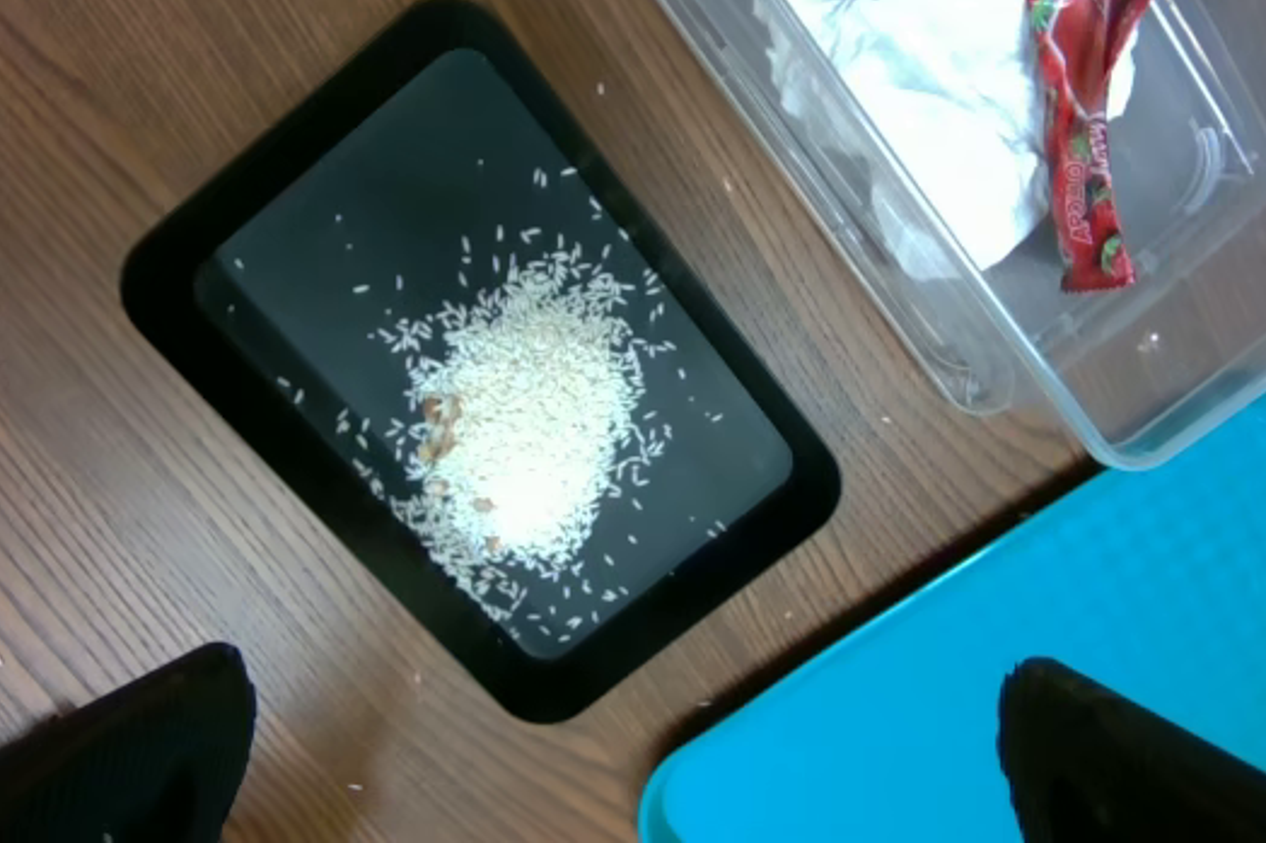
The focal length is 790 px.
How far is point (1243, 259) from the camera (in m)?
0.378
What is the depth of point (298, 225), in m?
0.344
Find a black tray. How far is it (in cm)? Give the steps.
Position in the image: (395, 167)
Edges: (278, 129), (699, 618)
Apparent size = √((699 − 278)² + (618 − 129)²) = 645 px
True size ≈ 29.6 cm
Depth = focal length × true size ÷ apparent size = 790 × 29.6 ÷ 645 = 36.3 cm
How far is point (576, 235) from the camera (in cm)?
35.3
